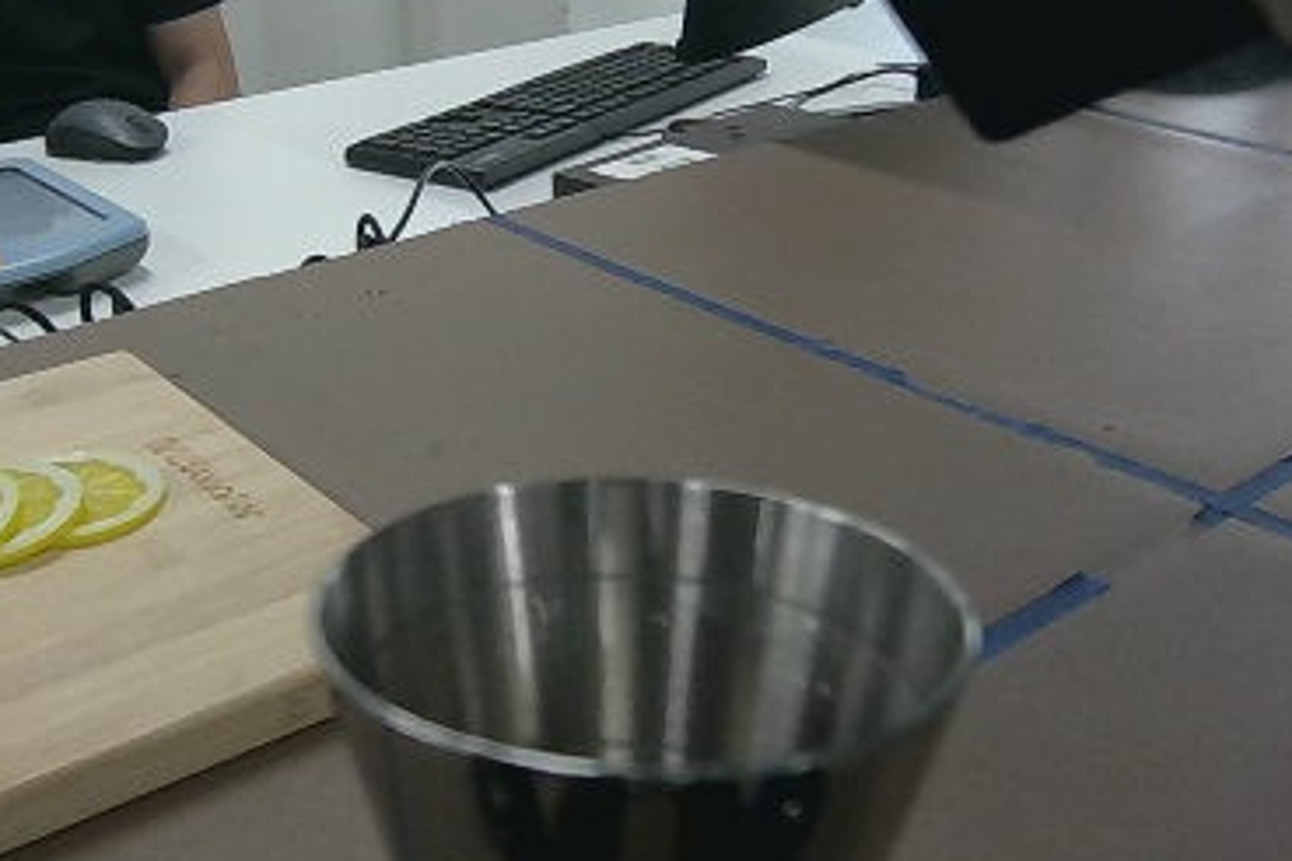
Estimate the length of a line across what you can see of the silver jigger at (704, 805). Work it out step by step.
True span ~ 3.6 cm
Edge pixels: (376, 805), (905, 805)
Span in the image = 905 - 376 = 529 px
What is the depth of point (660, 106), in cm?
138.3
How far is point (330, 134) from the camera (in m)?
1.38
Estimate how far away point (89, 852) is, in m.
0.39
